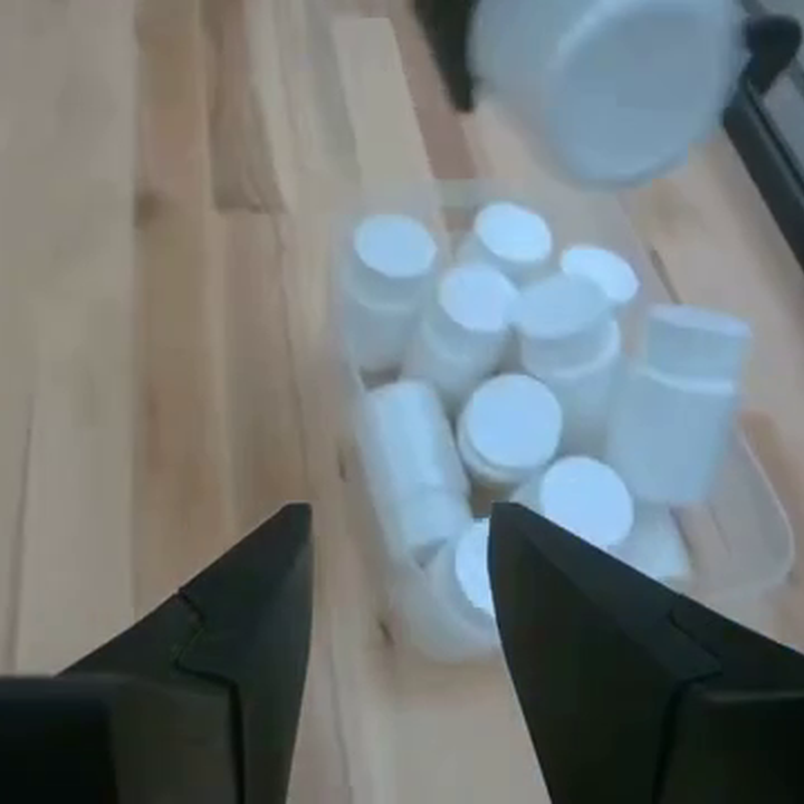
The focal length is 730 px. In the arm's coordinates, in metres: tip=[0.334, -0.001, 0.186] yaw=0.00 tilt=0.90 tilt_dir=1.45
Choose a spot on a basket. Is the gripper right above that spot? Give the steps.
Basket: at (744, 525)
Going straight down, the gripper lands at: (279, 712)
Offset right in the picture ≈ 0.223 m
Offset up in the picture ≈ 0.090 m
Picture right, in the arm's axes = (cos(yaw), sin(yaw)) = (cos(0.00), sin(0.00)) = (1.000, 0.000)
Picture up, in the arm's axes = (-sin(yaw), cos(yaw)) = (0.000, 1.000)
Move = offset right × picture right + offset up × picture up = 0.223 × (1.000, 0.000) + 0.090 × (0.000, 1.000) = (0.223, 0.090) m
Target = tip + move = (0.334, -0.001) + (0.223, 0.090) = (0.557, 0.089) m
Distance to move = √(0.223² + 0.090²) = 0.240 m
Lined up (within 0.02 m)? 0.240 ≥ 0.02, so no
